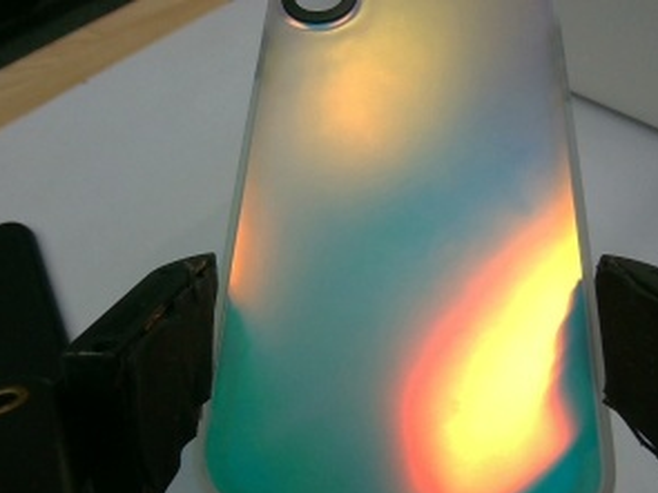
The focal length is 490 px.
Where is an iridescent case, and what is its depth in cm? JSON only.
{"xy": [407, 413], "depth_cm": 8.3}
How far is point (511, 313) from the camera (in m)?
0.087
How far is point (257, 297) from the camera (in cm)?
8.9
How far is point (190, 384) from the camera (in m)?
0.079
